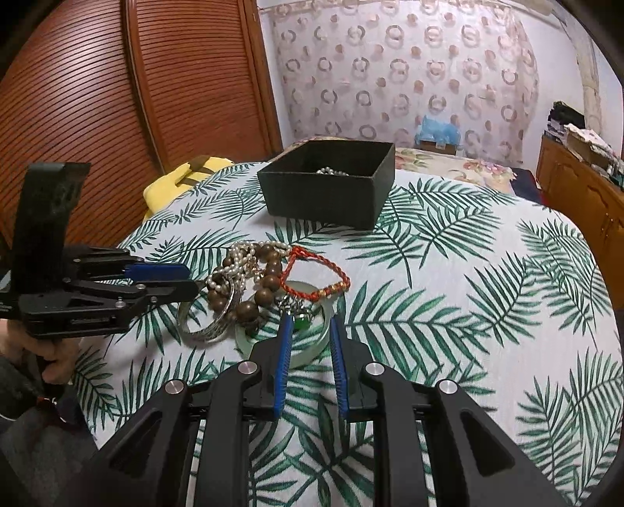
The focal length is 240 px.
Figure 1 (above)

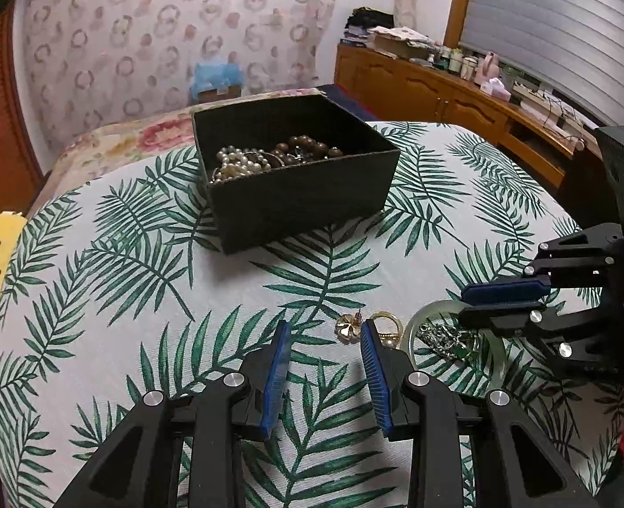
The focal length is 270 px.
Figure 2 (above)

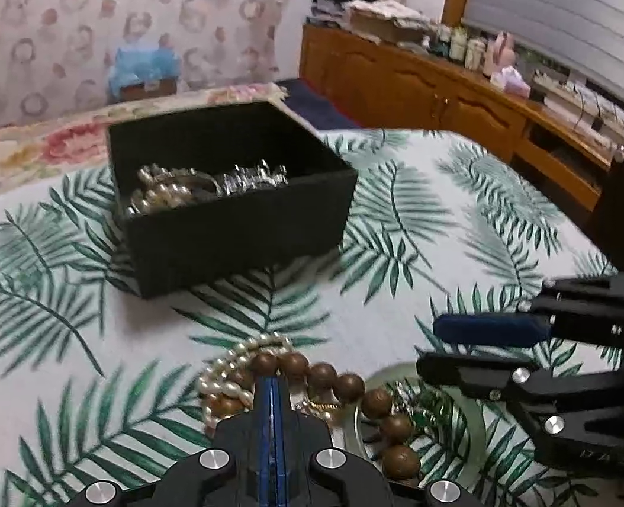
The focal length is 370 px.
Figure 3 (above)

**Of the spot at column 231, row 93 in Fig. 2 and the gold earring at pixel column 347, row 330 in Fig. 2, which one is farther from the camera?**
Of the gold earring at pixel column 347, row 330 in Fig. 2 and the spot at column 231, row 93 in Fig. 2, the more distant from the viewpoint is the spot at column 231, row 93 in Fig. 2.

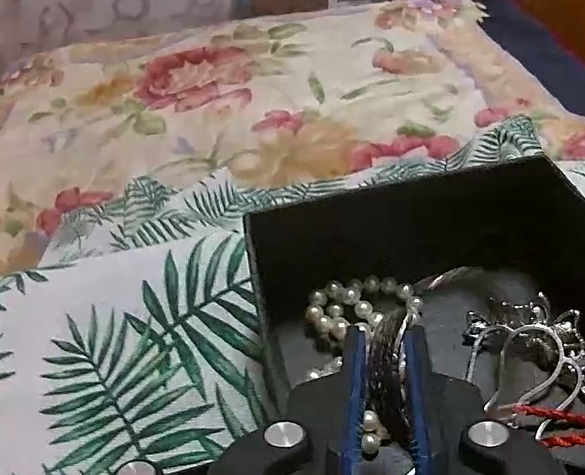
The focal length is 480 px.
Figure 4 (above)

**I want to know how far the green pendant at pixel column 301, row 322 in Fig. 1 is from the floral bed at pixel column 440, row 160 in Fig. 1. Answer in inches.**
The straight-line distance between the green pendant at pixel column 301, row 322 in Fig. 1 and the floral bed at pixel column 440, row 160 in Fig. 1 is 50.5 inches.

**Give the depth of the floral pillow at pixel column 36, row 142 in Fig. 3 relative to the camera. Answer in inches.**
Relative to the camera, the floral pillow at pixel column 36, row 142 in Fig. 3 sits at a depth of 35.0 inches.

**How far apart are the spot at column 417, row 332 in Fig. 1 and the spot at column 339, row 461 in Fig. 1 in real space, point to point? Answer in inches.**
The spot at column 339, row 461 in Fig. 1 lies at a distance from the spot at column 417, row 332 in Fig. 1 of about 3.7 inches.

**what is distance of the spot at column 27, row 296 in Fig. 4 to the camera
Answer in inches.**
The spot at column 27, row 296 in Fig. 4 lies at roughly 9.1 inches from the camera.

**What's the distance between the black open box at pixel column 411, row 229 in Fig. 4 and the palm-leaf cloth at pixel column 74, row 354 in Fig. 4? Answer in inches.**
The black open box at pixel column 411, row 229 in Fig. 4 and the palm-leaf cloth at pixel column 74, row 354 in Fig. 4 are 6.4 inches apart.

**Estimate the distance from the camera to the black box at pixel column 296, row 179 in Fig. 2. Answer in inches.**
From where the picture was taken, the black box at pixel column 296, row 179 in Fig. 2 is about 5.9 inches away.

